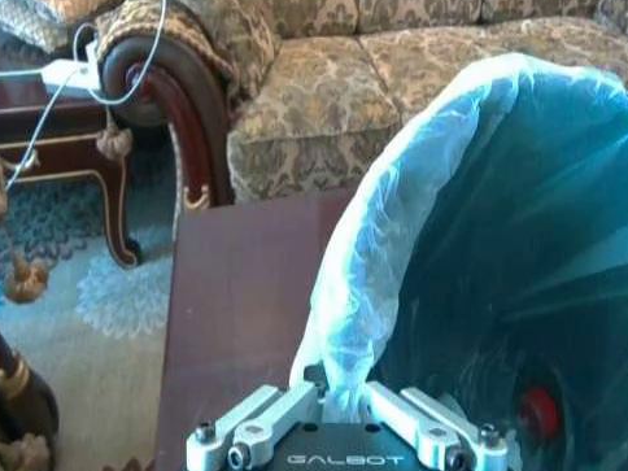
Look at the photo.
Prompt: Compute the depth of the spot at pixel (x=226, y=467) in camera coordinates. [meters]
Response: I'd say 0.141 m.

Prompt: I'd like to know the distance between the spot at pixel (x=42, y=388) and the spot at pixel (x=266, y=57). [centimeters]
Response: Estimated: 95.7 cm.

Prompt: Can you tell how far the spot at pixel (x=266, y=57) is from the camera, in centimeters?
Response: The camera is 139.1 cm from the spot at pixel (x=266, y=57).

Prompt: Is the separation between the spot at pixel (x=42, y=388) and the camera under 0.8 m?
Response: No.

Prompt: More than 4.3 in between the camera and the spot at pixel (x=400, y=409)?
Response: Yes.

